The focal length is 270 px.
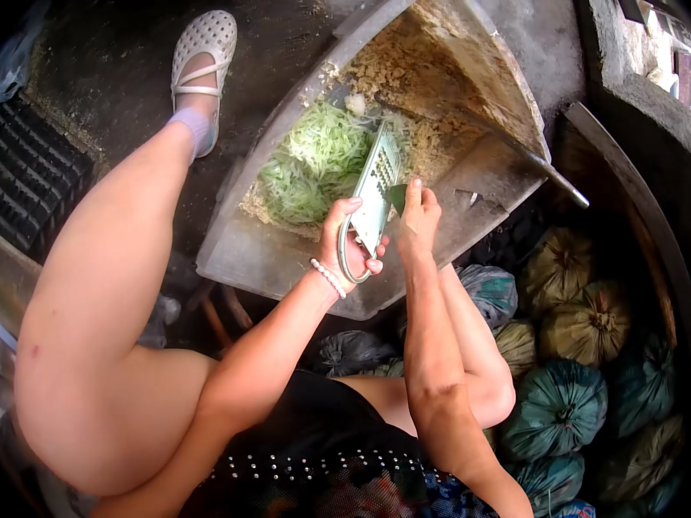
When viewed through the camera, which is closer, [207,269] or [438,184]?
[207,269]

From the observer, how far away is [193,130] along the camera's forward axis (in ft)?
0.826

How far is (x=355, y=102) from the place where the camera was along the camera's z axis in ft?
1.190

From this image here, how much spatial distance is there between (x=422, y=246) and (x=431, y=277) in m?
0.043

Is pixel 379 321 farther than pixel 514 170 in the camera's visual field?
Yes

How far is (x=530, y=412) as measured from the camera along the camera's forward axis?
18.88 inches

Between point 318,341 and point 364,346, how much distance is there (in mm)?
173

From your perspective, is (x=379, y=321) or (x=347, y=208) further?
(x=379, y=321)

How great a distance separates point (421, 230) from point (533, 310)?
724 mm

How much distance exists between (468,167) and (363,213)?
0.272 meters

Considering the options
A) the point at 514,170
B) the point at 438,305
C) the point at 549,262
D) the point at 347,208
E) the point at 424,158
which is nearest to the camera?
the point at 347,208

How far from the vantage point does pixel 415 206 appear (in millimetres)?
355

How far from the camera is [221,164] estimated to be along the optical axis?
1.363 ft

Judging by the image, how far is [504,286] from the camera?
2.300 feet

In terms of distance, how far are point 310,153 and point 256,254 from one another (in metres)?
0.192

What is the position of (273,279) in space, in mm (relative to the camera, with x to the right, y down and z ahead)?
(-121, 35, 434)

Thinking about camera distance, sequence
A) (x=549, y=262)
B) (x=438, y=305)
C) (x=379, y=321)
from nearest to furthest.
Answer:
(x=438, y=305) < (x=549, y=262) < (x=379, y=321)

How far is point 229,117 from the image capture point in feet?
1.151

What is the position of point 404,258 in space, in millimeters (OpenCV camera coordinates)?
(83, -1, 364)

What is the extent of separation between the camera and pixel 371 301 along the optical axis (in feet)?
1.802

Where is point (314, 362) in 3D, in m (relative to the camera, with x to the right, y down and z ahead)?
(-0.119, 0.394, 0.955)

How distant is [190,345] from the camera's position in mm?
861

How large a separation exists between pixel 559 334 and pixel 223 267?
0.877 meters
